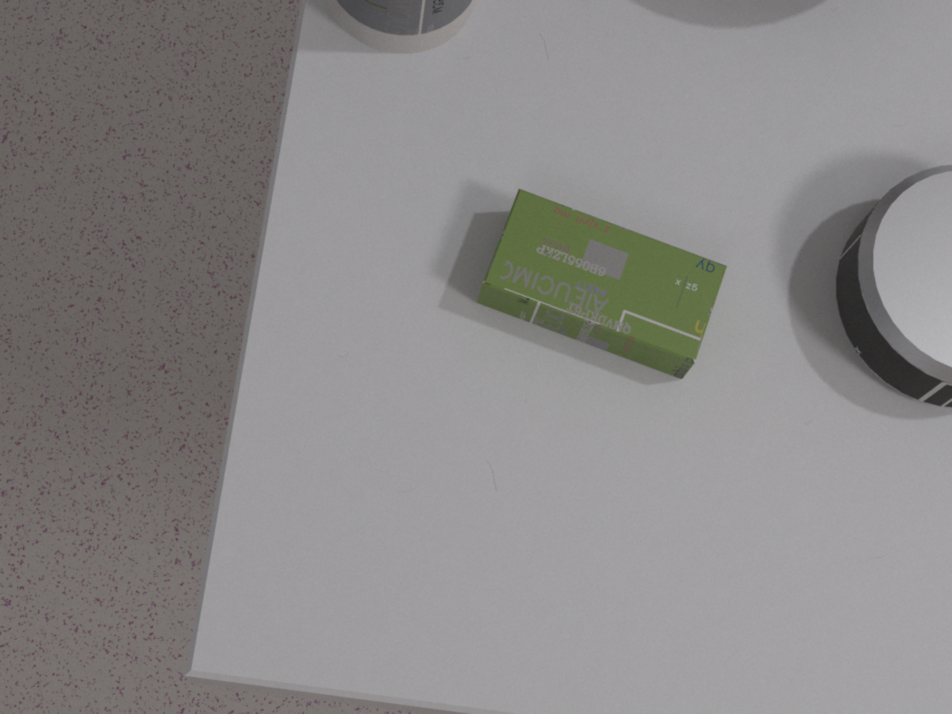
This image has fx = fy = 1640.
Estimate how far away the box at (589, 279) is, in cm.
57.6
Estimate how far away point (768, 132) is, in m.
0.63
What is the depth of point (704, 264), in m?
0.59
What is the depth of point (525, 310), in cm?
58.6
